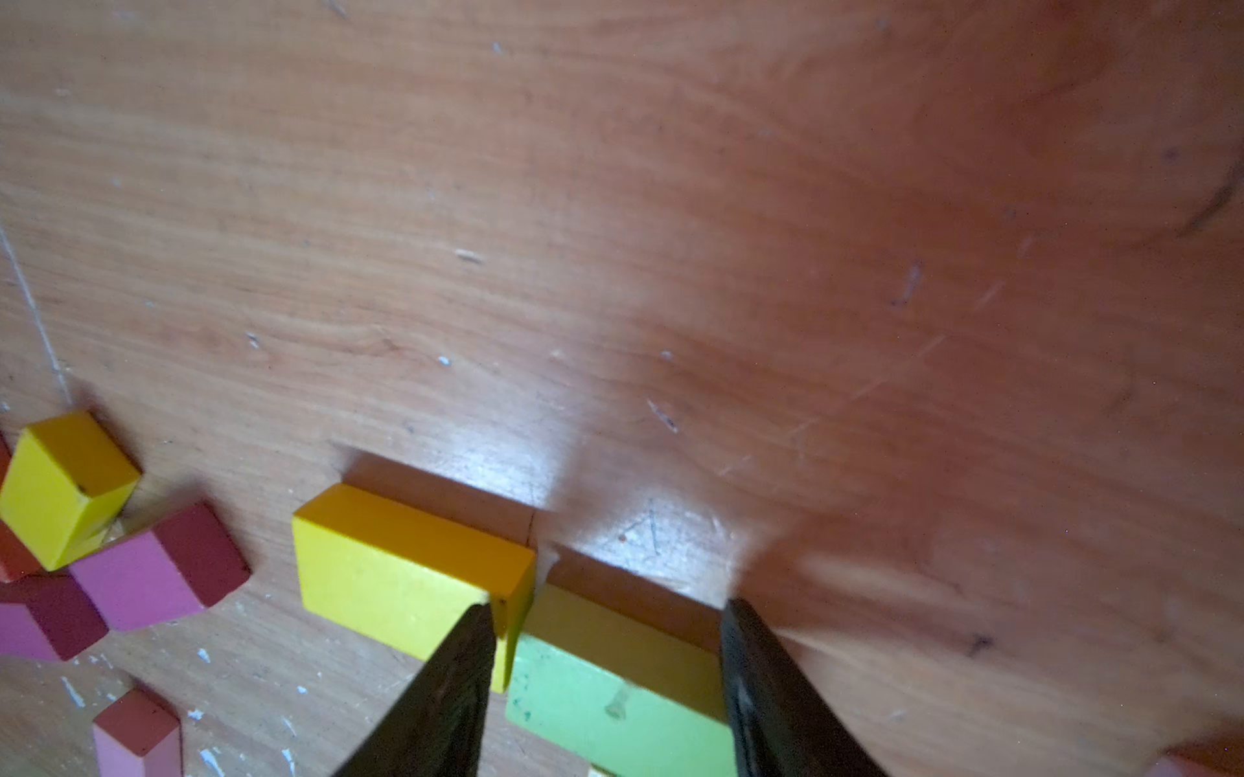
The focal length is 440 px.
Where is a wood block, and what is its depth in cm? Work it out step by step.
Position in the image: (395, 568)
Edges: (385, 643), (430, 515)
Size in pixels = √((430 − 385)² + (643 − 515)²) = 136 px
Real size ≈ 3.3 cm
Depth = focal length × real size ÷ size in pixels = 440 × 3.3 ÷ 136 = 10.7 cm
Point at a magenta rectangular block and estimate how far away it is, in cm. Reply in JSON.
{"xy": [136, 726], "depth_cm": 19.6}
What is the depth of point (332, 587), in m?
0.111
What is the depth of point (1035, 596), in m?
0.078
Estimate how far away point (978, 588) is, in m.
0.081
